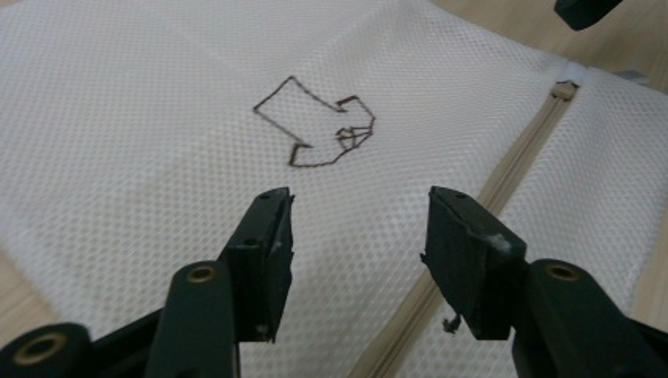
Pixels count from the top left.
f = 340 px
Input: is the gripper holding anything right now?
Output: no, nothing
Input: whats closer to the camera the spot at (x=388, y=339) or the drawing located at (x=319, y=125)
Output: the spot at (x=388, y=339)
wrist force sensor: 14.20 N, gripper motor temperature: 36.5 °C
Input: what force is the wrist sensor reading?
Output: the wrist force sensor reads 14.20 N.
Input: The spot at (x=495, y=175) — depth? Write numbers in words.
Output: eighteen centimetres
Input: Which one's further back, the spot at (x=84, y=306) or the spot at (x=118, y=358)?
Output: the spot at (x=84, y=306)
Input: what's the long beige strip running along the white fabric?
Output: a zipper
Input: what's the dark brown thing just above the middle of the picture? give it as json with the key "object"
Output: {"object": "stitched outline of a shirt"}
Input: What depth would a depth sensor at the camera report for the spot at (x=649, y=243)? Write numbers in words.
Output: sixteen centimetres
